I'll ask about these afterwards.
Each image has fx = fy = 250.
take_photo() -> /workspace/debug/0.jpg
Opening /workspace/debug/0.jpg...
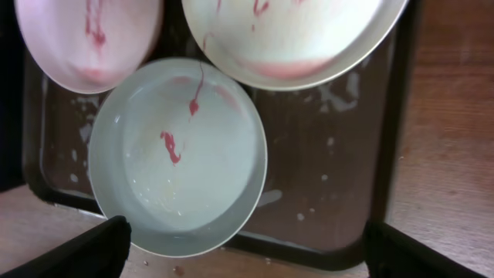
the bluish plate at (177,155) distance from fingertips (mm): 185
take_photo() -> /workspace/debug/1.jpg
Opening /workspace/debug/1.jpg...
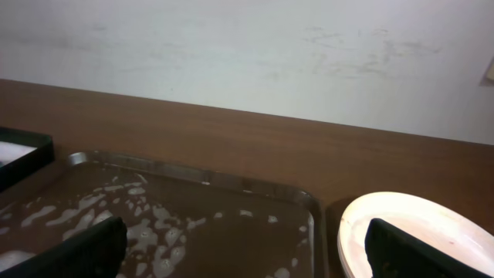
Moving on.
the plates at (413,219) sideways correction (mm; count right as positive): +214
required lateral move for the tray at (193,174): left
